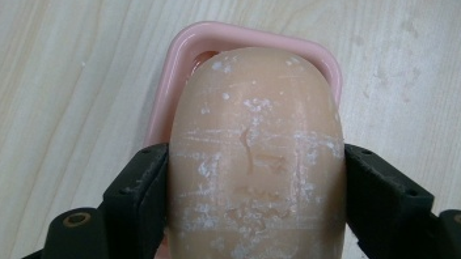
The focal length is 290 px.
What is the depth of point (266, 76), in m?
0.08
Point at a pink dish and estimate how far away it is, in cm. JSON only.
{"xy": [206, 38], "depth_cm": 13.9}
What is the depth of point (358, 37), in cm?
16.9
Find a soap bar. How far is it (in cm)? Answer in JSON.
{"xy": [257, 164], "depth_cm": 7.5}
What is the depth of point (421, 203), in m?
0.07
